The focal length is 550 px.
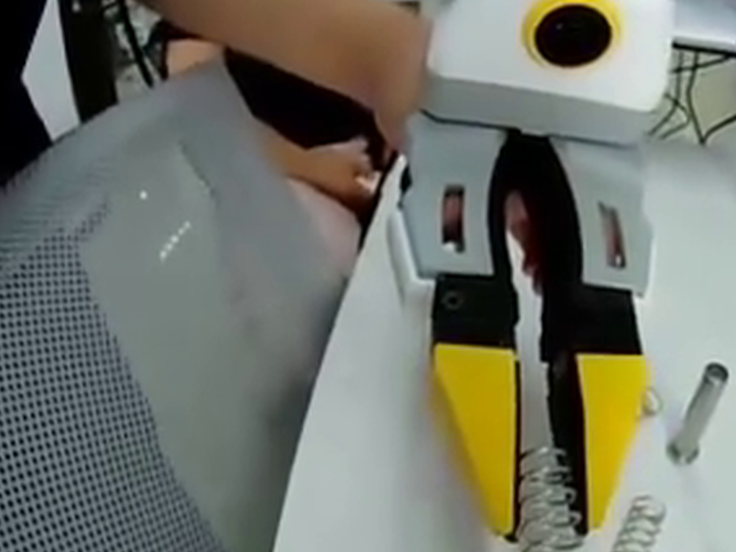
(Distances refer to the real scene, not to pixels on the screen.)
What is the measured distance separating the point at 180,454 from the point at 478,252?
164mm

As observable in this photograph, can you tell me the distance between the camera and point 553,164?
175mm

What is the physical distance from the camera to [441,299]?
0.477ft

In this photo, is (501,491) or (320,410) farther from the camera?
(320,410)

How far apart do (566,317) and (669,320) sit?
0.207 meters

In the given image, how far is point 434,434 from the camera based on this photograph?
26.1 centimetres

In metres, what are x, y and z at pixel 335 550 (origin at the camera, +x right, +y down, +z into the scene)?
(-0.019, 0.115, 0.217)

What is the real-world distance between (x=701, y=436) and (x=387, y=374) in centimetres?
16.7

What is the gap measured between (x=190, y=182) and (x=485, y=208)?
0.180 m

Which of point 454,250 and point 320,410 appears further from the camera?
point 320,410

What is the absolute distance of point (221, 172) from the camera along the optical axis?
11.93 inches

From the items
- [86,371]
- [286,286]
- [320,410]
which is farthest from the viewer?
[286,286]

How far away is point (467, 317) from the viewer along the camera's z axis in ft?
0.466

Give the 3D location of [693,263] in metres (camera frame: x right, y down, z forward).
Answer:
(0.233, -0.017, 0.351)

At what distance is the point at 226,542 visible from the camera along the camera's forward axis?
231mm

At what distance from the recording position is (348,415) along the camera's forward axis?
27.8 centimetres

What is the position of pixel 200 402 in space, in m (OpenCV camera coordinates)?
(-0.083, 0.055, 0.252)

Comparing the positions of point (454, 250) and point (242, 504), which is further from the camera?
point (242, 504)

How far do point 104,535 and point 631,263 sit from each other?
0.705 feet

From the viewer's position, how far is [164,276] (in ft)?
0.834

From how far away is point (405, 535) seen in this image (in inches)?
8.56

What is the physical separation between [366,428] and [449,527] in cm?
7.0

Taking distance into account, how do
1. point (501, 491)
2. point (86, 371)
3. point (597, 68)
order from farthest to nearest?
1. point (86, 371)
2. point (597, 68)
3. point (501, 491)
